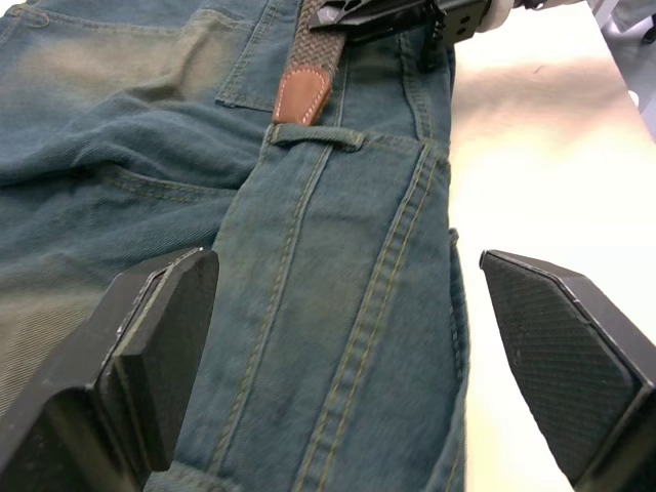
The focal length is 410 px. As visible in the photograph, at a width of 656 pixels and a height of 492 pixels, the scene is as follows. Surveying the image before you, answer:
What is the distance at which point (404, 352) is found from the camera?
16.2cm

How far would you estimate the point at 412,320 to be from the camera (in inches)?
6.64

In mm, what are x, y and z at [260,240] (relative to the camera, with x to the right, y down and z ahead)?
(-31, -2, 190)

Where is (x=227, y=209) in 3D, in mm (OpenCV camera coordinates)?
(-54, -19, 217)

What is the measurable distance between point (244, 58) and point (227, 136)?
0.086 meters

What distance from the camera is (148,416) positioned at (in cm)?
6.3

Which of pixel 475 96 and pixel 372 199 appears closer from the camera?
pixel 372 199

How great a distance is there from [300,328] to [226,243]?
0.189 ft

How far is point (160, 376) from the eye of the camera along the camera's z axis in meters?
0.065

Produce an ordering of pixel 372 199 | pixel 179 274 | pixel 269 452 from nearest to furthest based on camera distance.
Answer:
pixel 179 274 < pixel 269 452 < pixel 372 199

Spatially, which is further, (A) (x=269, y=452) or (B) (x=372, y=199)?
(B) (x=372, y=199)

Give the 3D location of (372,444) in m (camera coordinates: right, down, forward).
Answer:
(0.016, 0.072, 0.145)

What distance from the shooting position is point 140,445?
65mm

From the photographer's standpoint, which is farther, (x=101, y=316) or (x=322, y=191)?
(x=322, y=191)

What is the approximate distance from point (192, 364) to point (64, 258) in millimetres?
164

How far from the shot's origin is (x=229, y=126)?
25.4 cm

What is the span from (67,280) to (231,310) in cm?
9.2

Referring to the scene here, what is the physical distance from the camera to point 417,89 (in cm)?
25.9

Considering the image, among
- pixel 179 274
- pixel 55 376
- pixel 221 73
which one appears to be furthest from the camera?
pixel 221 73

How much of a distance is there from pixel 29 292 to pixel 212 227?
9.4cm

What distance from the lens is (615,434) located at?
61 millimetres

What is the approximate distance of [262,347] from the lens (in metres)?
0.164

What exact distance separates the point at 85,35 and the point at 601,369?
15.49 inches
